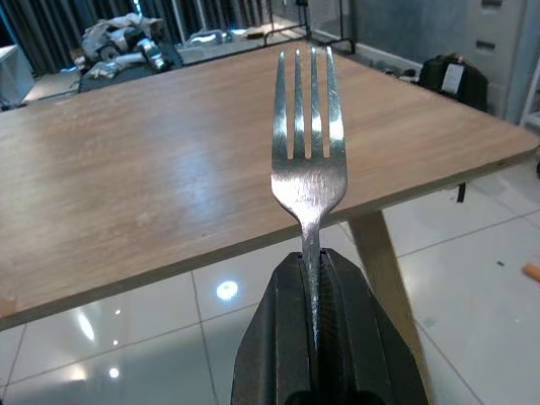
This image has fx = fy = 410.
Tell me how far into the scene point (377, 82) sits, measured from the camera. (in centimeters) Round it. 57 centimeters
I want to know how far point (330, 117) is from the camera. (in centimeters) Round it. 14 centimeters
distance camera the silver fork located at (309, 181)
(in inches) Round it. 5 inches
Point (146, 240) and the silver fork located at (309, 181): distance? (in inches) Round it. 10 inches
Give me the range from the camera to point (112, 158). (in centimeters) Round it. 51 centimeters
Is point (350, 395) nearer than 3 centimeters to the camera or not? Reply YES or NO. NO
